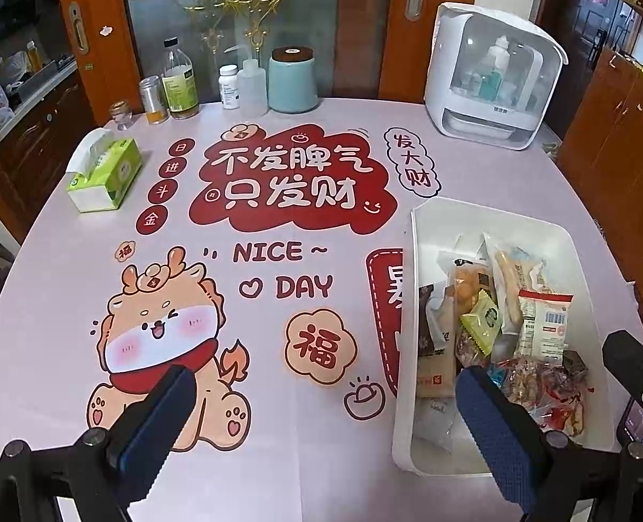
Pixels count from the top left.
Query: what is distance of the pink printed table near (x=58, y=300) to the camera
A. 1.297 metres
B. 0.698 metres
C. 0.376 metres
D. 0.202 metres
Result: C
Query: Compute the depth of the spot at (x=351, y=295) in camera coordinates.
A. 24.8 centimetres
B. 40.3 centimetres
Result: B
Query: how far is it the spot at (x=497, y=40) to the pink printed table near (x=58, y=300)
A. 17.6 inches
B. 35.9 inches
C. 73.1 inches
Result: B
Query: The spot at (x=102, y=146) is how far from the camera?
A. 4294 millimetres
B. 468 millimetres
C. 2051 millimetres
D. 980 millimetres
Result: B
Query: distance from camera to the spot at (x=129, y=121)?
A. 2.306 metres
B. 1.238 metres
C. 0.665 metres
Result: C
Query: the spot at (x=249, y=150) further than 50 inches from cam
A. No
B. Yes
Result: A
